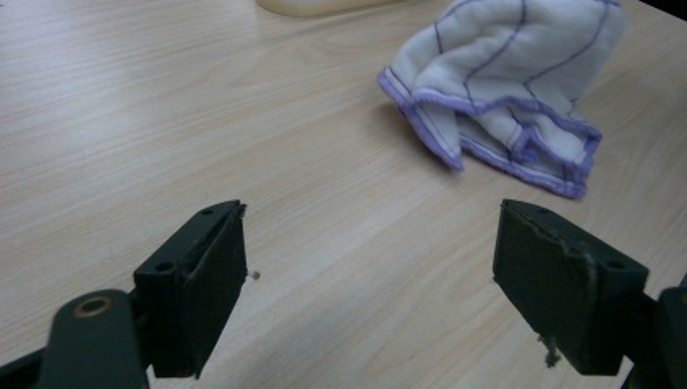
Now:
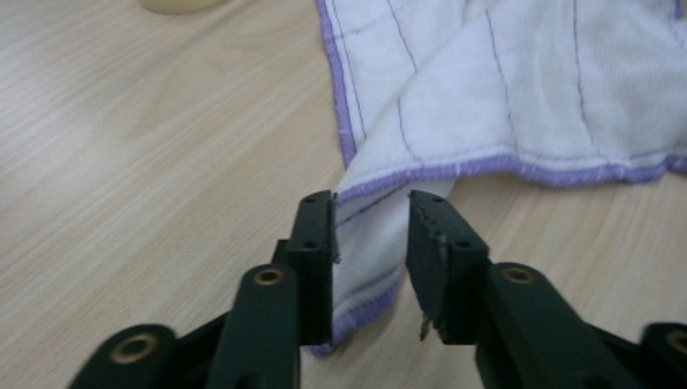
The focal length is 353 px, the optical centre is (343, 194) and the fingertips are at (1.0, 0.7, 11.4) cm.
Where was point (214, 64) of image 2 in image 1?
[303, 56]
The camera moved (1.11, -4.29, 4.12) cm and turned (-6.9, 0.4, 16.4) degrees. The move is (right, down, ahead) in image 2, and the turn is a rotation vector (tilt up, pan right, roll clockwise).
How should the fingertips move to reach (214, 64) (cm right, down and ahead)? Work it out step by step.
Match in image 1: (303, 56)
Lens distortion: small
Corrected for the turn = (303, 56) rotated by (6.9, -0.4, -16.4) degrees = (253, 23)
Disparity in y = 23 - 64 = -41 px
Pixels from centre = 23 - 194 = -171 px
Depth = (focal length · move down - pixels from centre · move ahead) / disparity = (353 · (-4.29) - (-171) · 4.12) / (-41) = (-1514.37 - (-704.52)) / (-41) = -809.85 / (-41) = 19.8 cm
Right of the camera = (x - centre x) · depth / focal length = (214 - 343) · 19.8 / 353 = -7.2 cm
Down from the camera = (y - centre y) · depth / focal length = (64 - 194) · 19.8 / 353 = -7.3 cm
From the fingertips = (right, down, depth) - fingertips = (-7.2, -7.3, 19.8) - (1.0, 0.7, 11.4) = (-8.2, -8.0, 8.4) cm
Between the fingers? no
